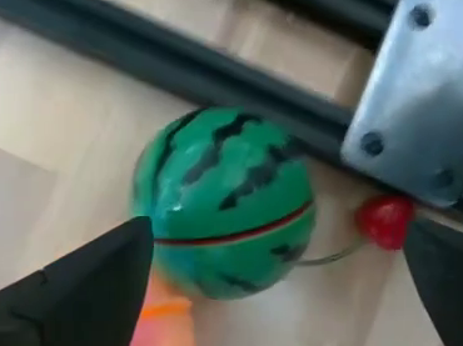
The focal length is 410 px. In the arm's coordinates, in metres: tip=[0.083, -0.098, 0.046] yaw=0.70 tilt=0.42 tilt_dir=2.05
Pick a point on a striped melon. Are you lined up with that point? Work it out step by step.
Striped melon: at (223, 202)
Spot straight below the gripper: (286, 230)
Error right in the picture ~ -0.018 m
Error up in the picture ~ 0.008 m
Picture right, in the arm's axes = (cos(yaw), sin(yaw)) = (cos(0.70), sin(0.70)) = (0.765, 0.644)
Picture up, in the arm's axes = (-sin(yaw), cos(yaw)) = (-0.644, 0.765)
Move = error right * picture right + error up * picture up = -0.018 * (0.765, 0.644) + 0.008 * (-0.644, 0.765) = (-0.019, -0.005) m
New position = tip + move = (0.083, -0.098) + (-0.019, -0.005) = (0.064, -0.103) m
Length of the move = sqrt((-0.019)**2 + (-0.005)**2) = 0.01965 m
Lined up (within 0.02 m)? 0.01965 < 0.02, so yes
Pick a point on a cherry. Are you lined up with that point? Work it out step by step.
Cherry: at (388, 219)
Spot straight below the gripper: (286, 230)
Error right in the picture ~ 0.047 m
Error up in the picture ~ 0.000 m
Picture right, in the arm's axes = (cos(yaw), sin(yaw)) = (cos(0.70), sin(0.70)) = (0.765, 0.644)
Picture up, in the arm's axes = (-sin(yaw), cos(yaw)) = (-0.644, 0.765)
Move = error right * picture right + error up * picture up = 0.047 * (0.765, 0.644) + 0.000 * (-0.644, 0.765) = (0.036, 0.030) m
New position = tip + move = (0.083, -0.098) + (0.036, 0.030) = (0.119, -0.068) m
Length of the move = sqrt(0.036**2 + 0.030**2) = 0.047 m
Lined up (within 0.02 m)? 0.047 >= 0.02, so no
